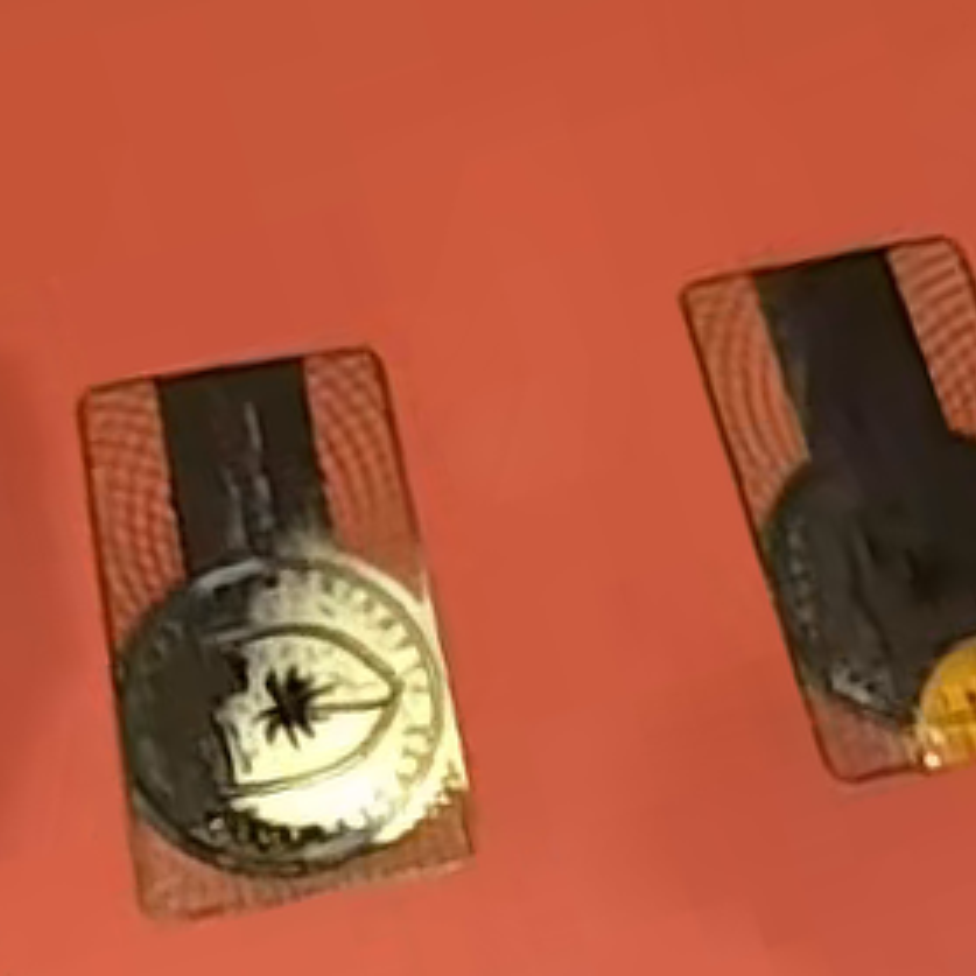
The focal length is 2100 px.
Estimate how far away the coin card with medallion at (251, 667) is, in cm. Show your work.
Edges: (232, 363), (312, 893)
Real size ~ 8.1 cm
Size in pixels = sqrt((312 - 232)**2 + (893 - 363)**2) = 536 px
Distance = focal length * real size / size in pixels = 2100 * 8.1 / 536 = 31.7 cm
